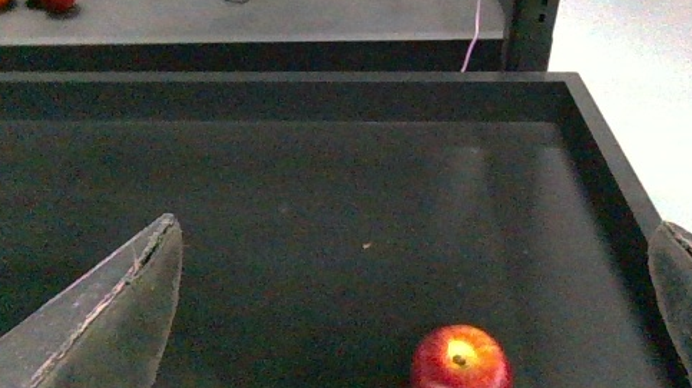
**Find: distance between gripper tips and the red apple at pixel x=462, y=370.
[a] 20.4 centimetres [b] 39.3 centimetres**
b

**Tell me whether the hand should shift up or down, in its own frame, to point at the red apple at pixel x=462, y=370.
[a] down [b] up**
a

